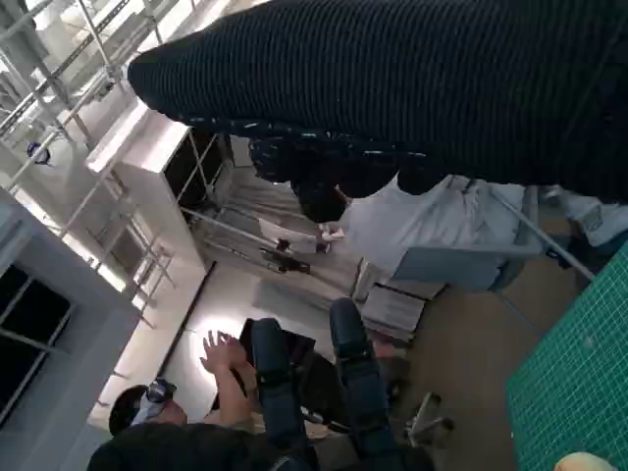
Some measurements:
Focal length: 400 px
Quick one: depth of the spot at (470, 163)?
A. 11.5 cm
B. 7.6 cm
B
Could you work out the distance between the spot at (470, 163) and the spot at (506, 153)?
0.7 cm
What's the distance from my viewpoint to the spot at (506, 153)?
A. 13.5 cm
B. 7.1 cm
B
